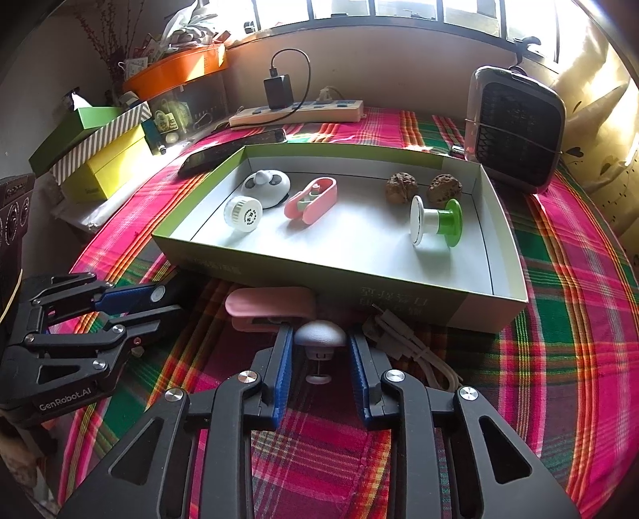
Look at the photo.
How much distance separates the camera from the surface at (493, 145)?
18.4 centimetres, roughly.
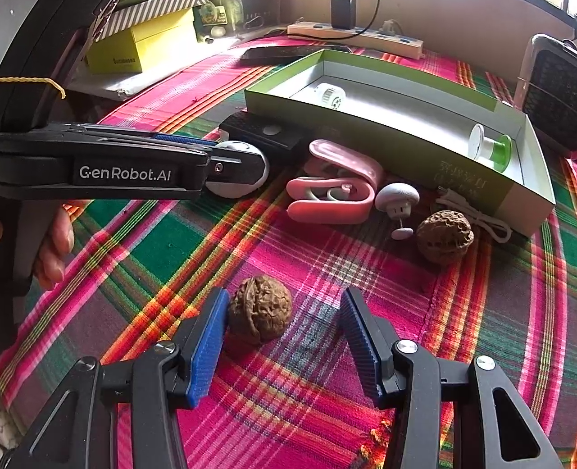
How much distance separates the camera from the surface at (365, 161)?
15.7 centimetres, roughly.
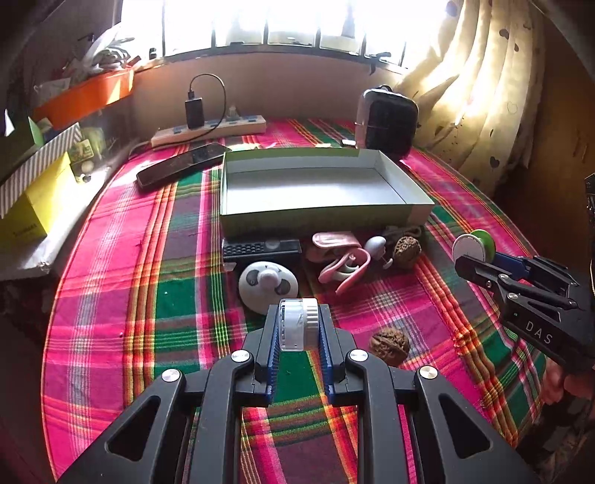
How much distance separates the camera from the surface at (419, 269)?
21.2 centimetres, roughly.
